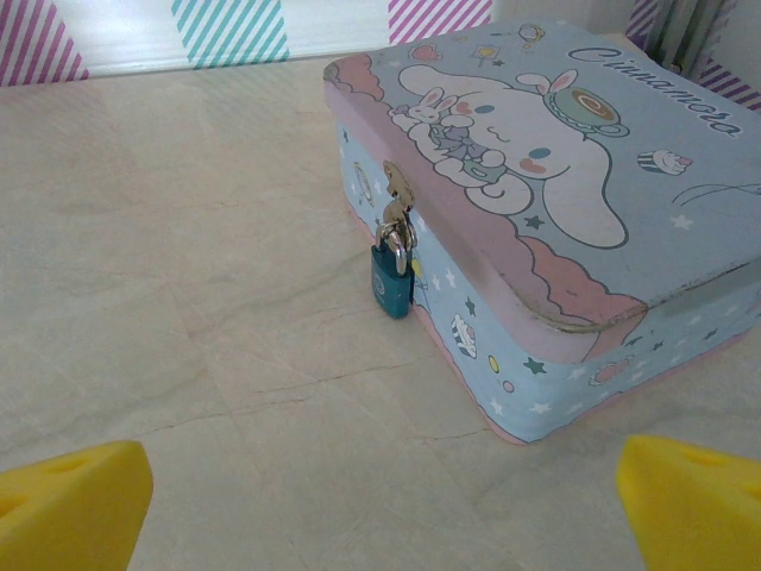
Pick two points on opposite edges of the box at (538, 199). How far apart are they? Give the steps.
Physical size ≈ 13.7 cm
Edge pixels: (410, 264), (730, 102)
Apparent size = √((730 − 410)² + (264 − 102)²) = 359 px
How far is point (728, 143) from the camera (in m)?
0.162
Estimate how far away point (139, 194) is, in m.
0.284
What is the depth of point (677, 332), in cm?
14.4
